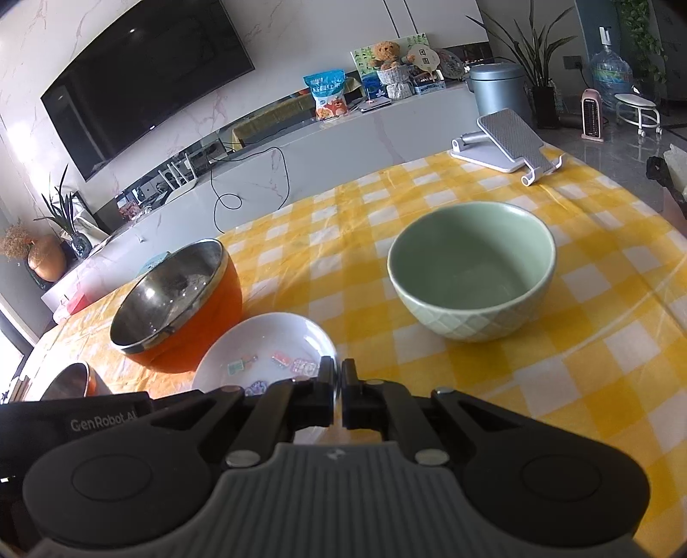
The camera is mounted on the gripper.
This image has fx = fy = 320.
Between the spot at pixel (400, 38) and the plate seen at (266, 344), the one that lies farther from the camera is the spot at pixel (400, 38).
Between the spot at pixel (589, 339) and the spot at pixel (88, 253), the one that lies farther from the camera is the spot at pixel (88, 253).
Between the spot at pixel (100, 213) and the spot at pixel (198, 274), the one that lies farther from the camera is the spot at pixel (100, 213).
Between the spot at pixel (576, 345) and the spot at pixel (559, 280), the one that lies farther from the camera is the spot at pixel (559, 280).
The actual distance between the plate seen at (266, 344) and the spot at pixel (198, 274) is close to 0.13 m.
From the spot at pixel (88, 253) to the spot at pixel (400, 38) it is 2.16 m.
